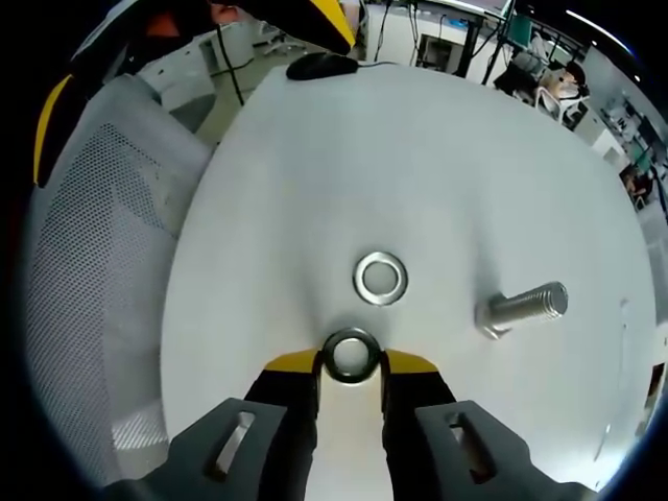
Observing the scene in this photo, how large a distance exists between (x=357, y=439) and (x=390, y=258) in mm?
123

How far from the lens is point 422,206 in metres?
0.162

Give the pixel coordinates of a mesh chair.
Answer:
[104, 261]

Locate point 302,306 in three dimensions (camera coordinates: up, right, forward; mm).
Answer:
(-32, -26, 136)

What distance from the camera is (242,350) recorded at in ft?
0.410

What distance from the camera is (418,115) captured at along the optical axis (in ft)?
0.693

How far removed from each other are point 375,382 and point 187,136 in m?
0.275

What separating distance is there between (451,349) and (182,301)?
0.198 meters

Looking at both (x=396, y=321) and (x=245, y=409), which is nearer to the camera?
(x=245, y=409)

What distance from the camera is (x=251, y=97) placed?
241 mm

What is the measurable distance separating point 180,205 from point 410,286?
220mm

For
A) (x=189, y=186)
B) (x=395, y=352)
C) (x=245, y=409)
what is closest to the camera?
(x=245, y=409)

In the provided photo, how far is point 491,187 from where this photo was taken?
17.2 centimetres

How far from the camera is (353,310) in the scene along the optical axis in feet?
0.441

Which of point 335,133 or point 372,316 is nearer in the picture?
point 372,316

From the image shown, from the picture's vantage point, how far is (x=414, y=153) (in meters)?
0.185

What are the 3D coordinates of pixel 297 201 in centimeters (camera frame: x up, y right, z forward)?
(4.1, -3.5, 16.5)

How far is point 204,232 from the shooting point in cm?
15.8

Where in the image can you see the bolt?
(522, 309)
